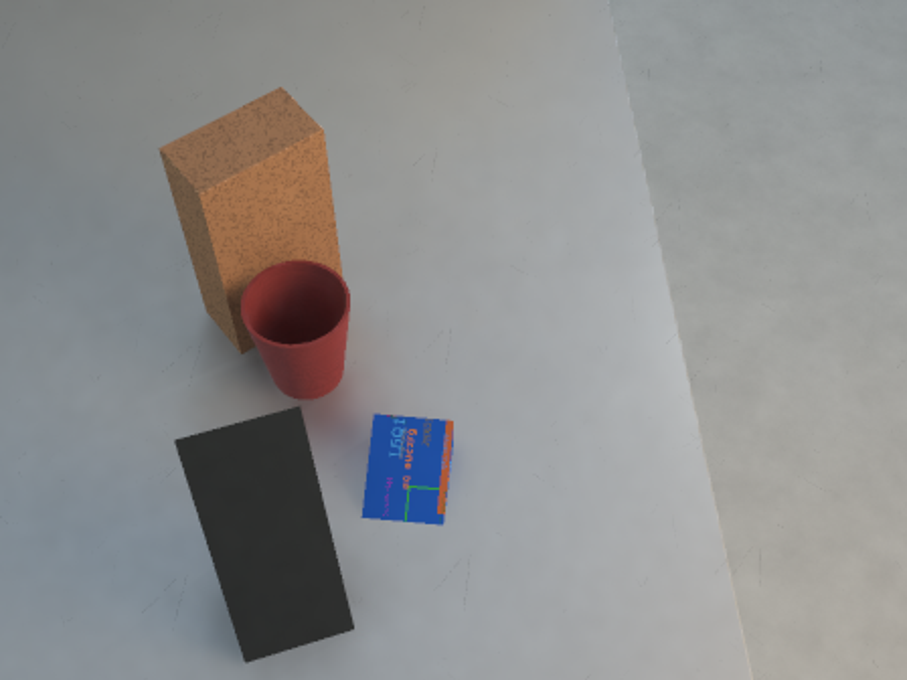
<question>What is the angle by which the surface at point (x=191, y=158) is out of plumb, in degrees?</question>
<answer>90</answer>
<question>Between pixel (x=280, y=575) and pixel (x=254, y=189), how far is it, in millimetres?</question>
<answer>277</answer>
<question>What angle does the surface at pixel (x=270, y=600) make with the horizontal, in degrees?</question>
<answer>65</answer>
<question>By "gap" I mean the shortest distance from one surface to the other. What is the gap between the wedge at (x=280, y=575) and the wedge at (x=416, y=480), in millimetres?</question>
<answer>29</answer>
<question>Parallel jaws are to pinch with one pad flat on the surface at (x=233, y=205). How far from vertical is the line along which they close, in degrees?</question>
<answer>90</answer>
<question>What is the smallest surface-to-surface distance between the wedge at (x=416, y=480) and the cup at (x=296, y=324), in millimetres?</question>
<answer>50</answer>
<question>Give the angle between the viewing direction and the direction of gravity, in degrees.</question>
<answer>35</answer>
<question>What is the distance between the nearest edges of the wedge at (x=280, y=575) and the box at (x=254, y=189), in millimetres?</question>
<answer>178</answer>
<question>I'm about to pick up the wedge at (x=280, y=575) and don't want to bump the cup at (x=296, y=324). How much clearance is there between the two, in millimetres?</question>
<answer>107</answer>
